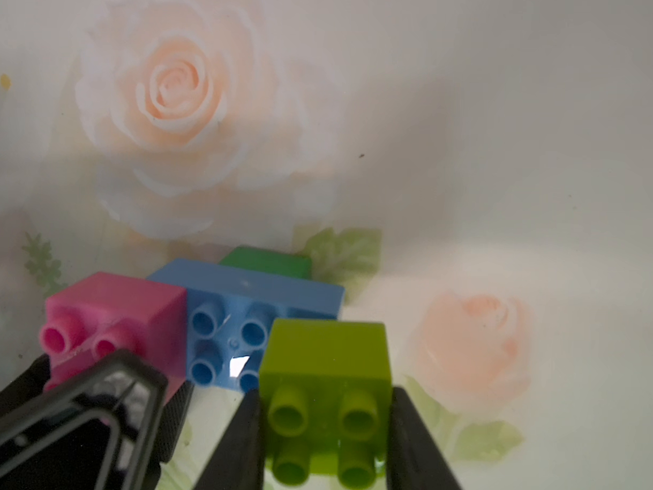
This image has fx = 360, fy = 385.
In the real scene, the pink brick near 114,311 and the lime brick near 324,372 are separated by 64 millimeters, point to point.
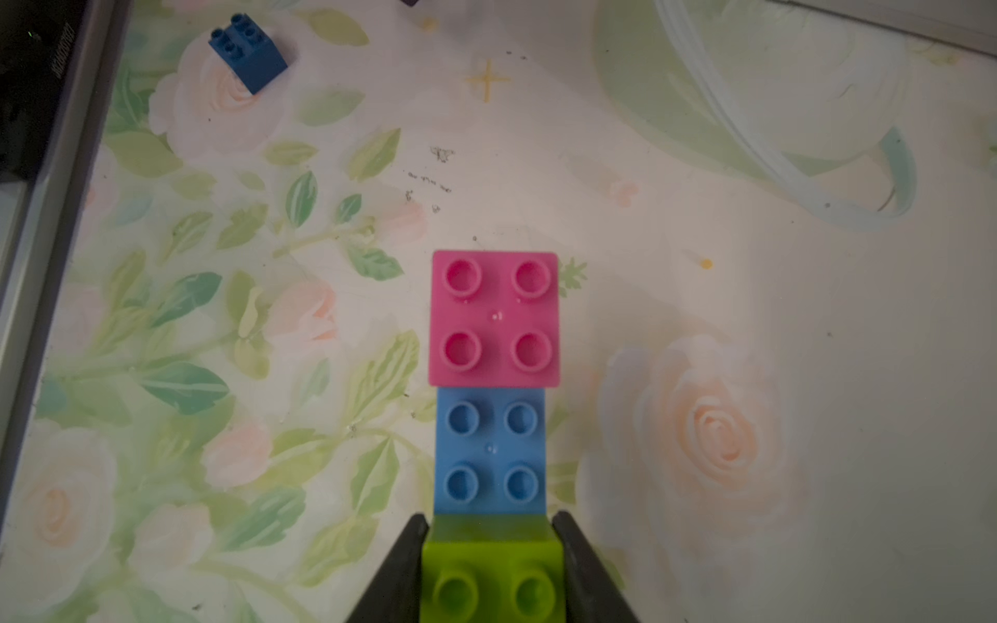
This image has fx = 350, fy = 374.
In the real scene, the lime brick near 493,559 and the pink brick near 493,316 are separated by 54 millimeters, point to point.
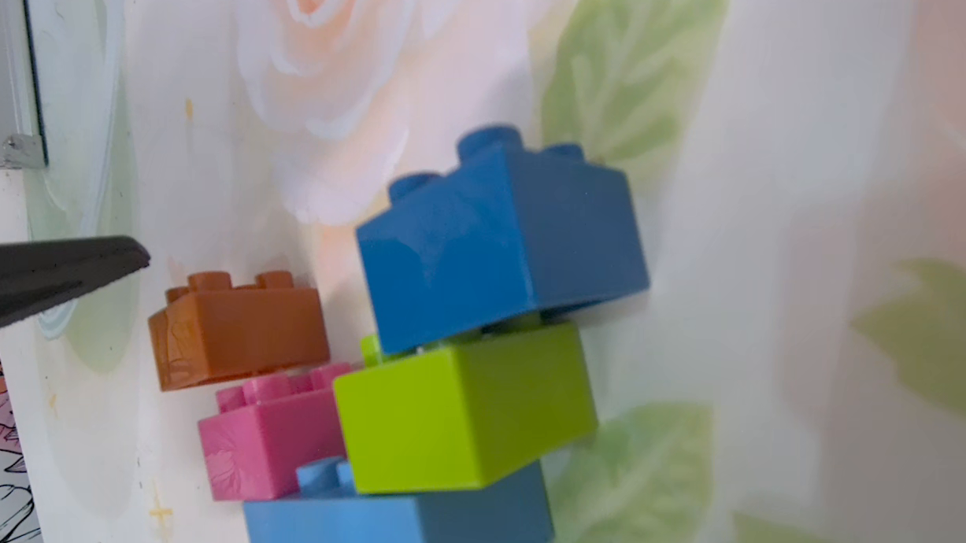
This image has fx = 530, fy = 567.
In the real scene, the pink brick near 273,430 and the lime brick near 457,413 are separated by 64 millimeters, point to point.
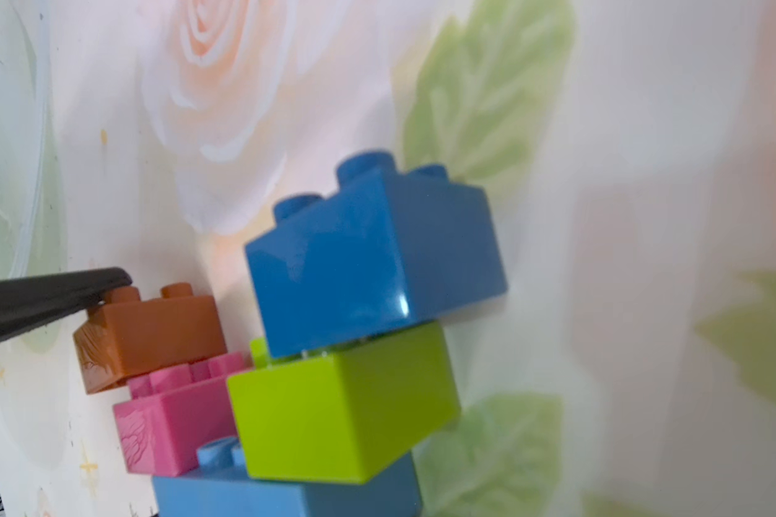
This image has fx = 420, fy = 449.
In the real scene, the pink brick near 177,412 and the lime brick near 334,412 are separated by 62 millimeters, point to point.
